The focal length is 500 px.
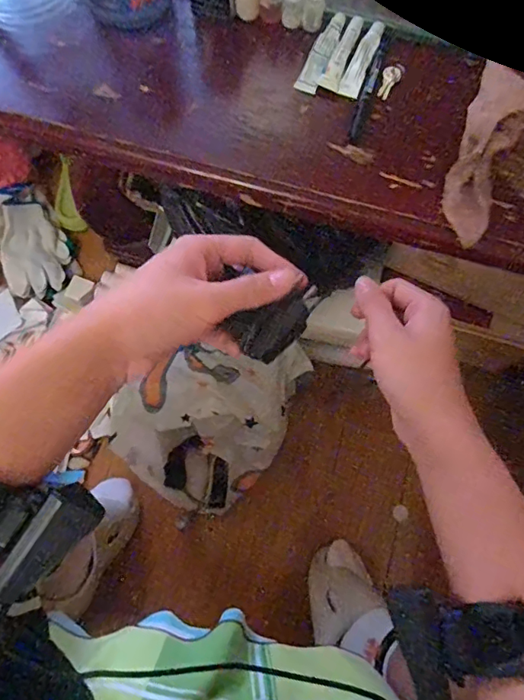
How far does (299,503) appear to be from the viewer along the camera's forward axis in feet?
2.878

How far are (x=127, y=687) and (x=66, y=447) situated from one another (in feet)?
0.986

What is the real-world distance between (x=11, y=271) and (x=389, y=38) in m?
0.798

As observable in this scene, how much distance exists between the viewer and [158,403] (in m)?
0.716

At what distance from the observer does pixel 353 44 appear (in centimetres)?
52.7

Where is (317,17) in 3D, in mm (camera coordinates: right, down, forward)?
(60, -353, 532)

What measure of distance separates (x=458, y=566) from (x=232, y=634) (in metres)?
0.329

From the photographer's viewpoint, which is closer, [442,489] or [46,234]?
[442,489]

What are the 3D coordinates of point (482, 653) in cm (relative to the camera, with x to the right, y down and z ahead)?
(12.4, 17.1, 28.2)

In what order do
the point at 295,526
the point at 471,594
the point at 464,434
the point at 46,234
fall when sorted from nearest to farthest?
1. the point at 471,594
2. the point at 464,434
3. the point at 295,526
4. the point at 46,234

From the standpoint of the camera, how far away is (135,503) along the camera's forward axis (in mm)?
871

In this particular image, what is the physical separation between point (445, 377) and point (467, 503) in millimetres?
82

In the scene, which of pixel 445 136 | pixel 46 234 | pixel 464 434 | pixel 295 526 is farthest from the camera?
pixel 46 234

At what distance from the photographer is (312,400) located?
0.907 metres

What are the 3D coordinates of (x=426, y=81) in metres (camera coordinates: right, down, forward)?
(0.170, -0.277, 0.516)

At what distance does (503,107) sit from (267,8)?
280 mm

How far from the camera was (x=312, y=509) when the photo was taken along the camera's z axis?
87.0 cm

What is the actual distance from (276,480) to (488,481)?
0.617 meters

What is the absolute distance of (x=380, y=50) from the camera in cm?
52.5

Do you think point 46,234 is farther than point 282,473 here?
Yes

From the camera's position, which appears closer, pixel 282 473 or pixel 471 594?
pixel 471 594

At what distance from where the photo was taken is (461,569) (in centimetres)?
30.3

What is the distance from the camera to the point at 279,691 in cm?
49.6
